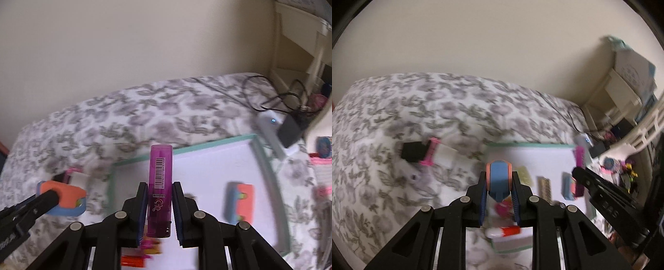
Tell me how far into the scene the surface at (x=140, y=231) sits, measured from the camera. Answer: 6.8 cm
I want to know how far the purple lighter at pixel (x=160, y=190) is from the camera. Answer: 11.3 cm
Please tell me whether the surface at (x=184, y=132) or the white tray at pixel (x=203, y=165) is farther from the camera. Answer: the surface at (x=184, y=132)
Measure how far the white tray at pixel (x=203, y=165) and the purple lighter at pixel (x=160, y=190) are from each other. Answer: 17.0 cm
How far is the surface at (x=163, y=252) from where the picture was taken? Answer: 18.5 cm
